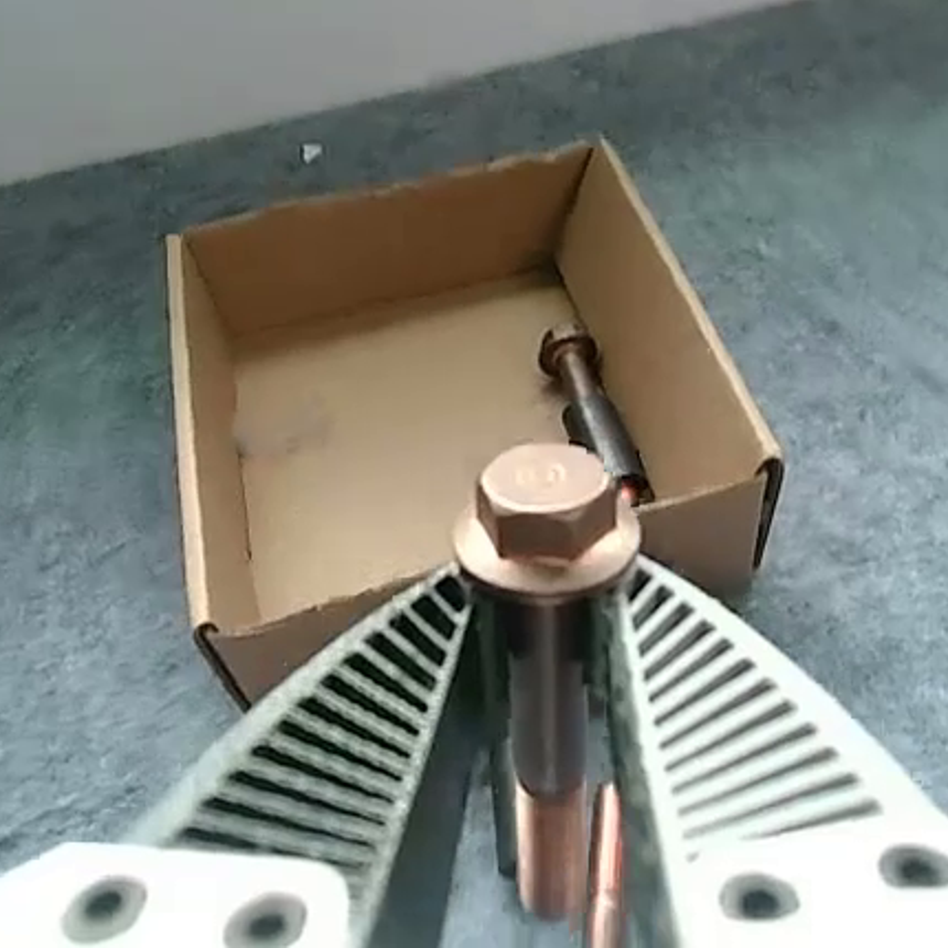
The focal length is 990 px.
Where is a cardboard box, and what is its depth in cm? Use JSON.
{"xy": [356, 331], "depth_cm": 36.3}
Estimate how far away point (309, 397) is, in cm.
34.3
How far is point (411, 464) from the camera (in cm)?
32.4
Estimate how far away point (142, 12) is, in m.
0.404
